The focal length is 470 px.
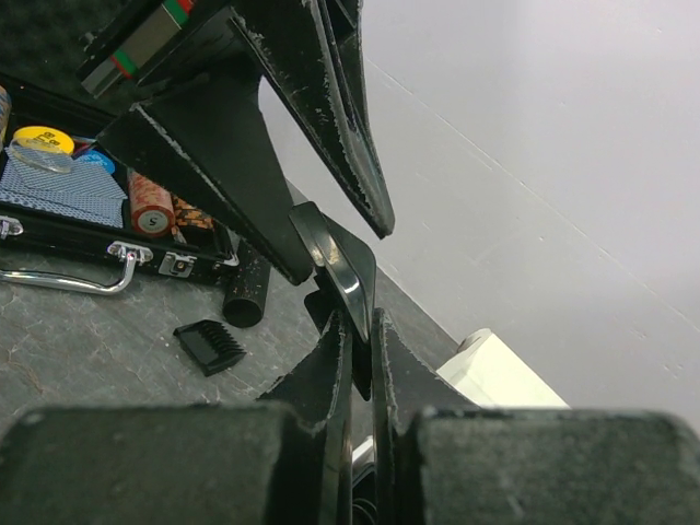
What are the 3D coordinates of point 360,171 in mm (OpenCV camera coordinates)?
(3, -29, 149)

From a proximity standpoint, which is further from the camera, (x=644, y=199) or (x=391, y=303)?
(x=391, y=303)

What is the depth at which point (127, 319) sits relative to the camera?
1.281ft

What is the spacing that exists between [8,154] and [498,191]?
553 mm

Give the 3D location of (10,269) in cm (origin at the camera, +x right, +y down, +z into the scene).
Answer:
(-25.6, 0.5, 36.5)

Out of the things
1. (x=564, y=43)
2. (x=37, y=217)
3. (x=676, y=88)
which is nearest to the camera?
(x=37, y=217)

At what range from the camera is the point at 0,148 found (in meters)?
0.414

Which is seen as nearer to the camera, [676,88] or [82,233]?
[82,233]

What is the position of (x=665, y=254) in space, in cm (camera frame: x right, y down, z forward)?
(38.8, -1.0, 56.1)

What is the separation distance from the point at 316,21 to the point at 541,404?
489mm

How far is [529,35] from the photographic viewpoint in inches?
23.72

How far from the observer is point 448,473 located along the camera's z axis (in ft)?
0.100

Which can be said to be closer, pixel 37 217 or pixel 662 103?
pixel 37 217

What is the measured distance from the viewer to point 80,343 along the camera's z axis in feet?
1.148

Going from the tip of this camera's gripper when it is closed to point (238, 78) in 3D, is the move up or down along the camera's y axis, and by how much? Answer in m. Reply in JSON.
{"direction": "up", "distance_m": 0.087}

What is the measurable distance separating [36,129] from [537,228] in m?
0.591

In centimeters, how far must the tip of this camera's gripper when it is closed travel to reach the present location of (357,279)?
1.7

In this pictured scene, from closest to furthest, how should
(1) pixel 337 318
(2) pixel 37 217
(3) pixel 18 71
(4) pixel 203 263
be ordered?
(1) pixel 337 318 < (2) pixel 37 217 < (4) pixel 203 263 < (3) pixel 18 71

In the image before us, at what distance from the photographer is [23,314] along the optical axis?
0.342 metres

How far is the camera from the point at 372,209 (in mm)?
151

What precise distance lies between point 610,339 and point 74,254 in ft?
2.020

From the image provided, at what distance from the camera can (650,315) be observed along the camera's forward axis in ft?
1.894

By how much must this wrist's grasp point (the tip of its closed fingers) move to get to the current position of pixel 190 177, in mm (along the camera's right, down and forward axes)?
(-55, -45, 2)

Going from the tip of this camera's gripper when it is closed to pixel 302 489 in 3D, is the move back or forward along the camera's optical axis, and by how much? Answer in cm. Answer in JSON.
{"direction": "back", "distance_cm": 10.7}

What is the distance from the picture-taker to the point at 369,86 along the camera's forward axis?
719 mm

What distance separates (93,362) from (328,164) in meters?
0.287

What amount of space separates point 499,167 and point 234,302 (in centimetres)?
40.8
